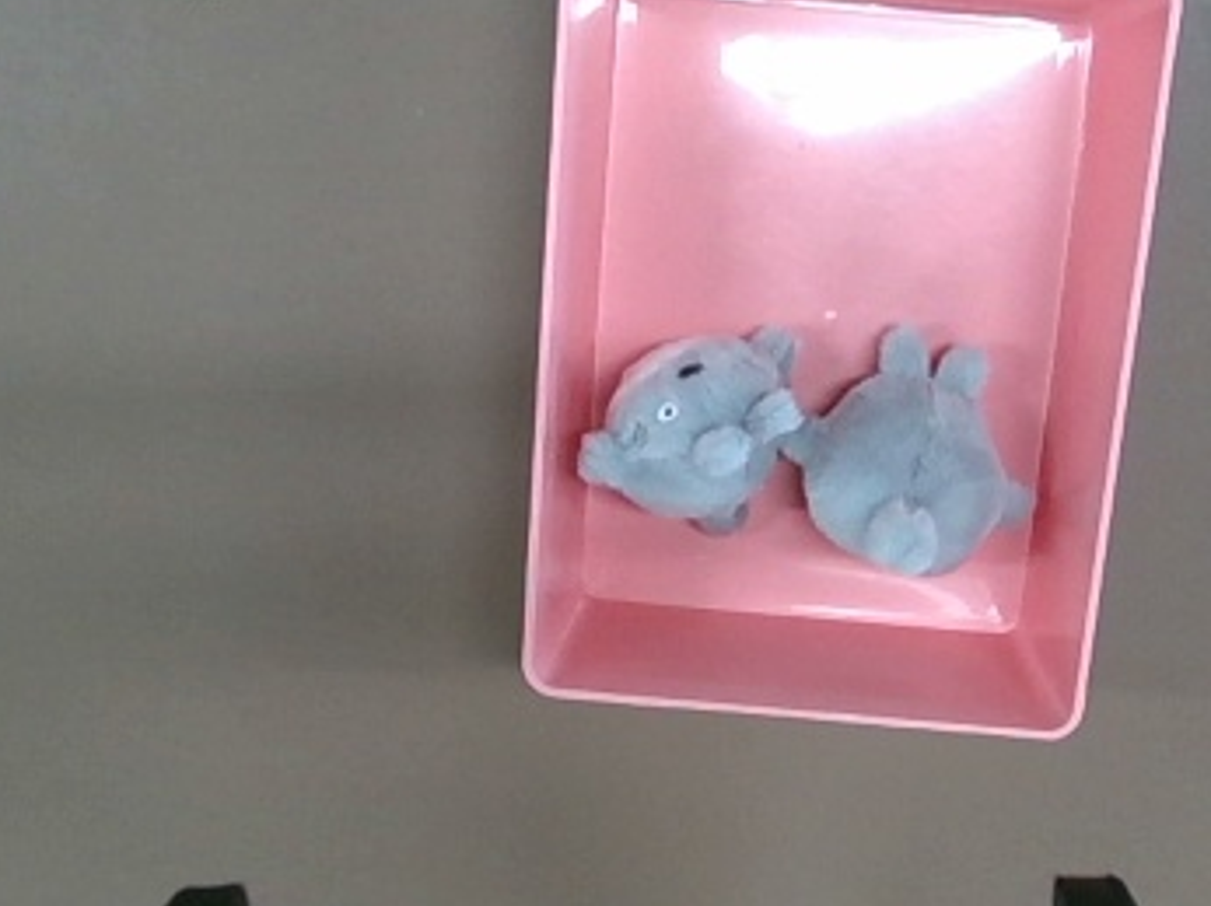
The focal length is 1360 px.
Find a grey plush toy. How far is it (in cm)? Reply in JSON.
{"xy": [911, 491], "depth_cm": 60.6}
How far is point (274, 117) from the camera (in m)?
0.64
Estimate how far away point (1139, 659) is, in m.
0.68
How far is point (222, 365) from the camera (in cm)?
66.3
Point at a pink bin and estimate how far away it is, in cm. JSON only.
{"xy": [841, 141], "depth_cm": 63.2}
